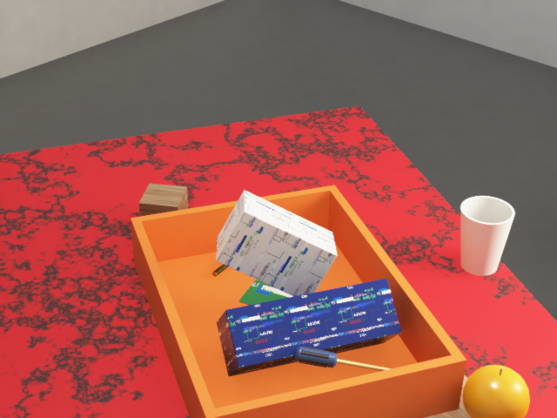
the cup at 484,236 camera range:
1.27 metres
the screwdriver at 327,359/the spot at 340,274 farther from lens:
the spot at 340,274
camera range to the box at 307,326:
1.10 metres
